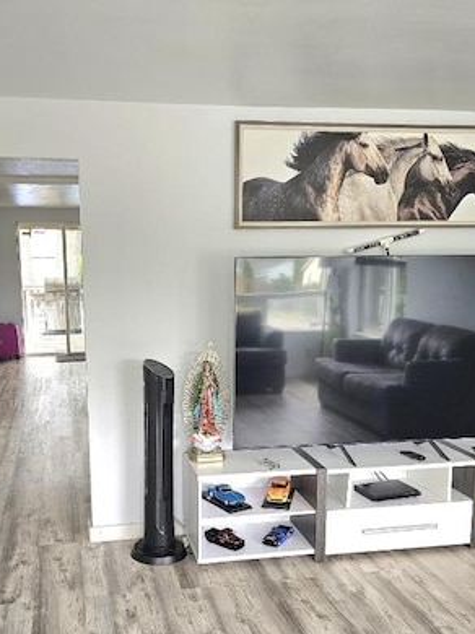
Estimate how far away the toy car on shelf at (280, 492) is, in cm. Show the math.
Edge pixels: (278, 476), (278, 508)
True size ≈ 15.5 cm
Size in pixels = 508 - 476 = 32 px
Focal length ≈ 670 px
Depth = focal length × true size / size in pixels = 670 × 15.5 / 32 = 324.5 cm
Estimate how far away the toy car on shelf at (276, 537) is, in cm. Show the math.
Edge pixels: (267, 546), (289, 525)
True size ≈ 14.8 cm
Size in pixels = √((289 - 267)² + (546 - 525)²) = 30 px
Depth = focal length × true size / size in pixels = 670 × 14.8 / 30 = 330.5 cm
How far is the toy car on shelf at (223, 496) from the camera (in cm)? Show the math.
Edge pixels: (206, 486), (249, 509)
True size ≈ 23.5 cm
Size in pixels = √((249 - 206)² + (509 - 486)²) = 49 px
Depth = focal length × true size / size in pixels = 670 × 23.5 / 49 = 321.3 cm
